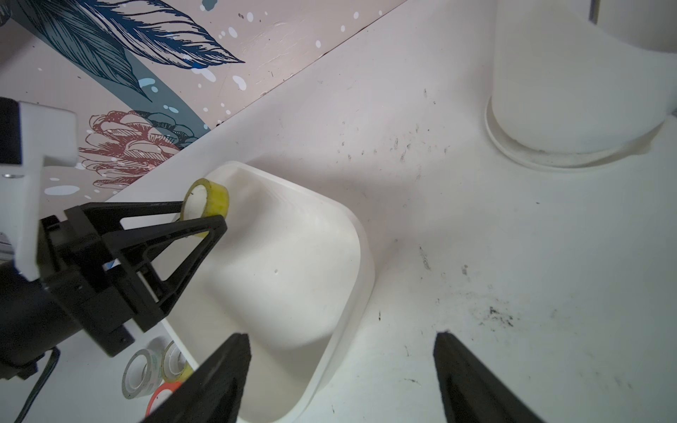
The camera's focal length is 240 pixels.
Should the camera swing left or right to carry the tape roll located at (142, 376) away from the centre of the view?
right
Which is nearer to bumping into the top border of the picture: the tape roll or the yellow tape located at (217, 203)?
the yellow tape
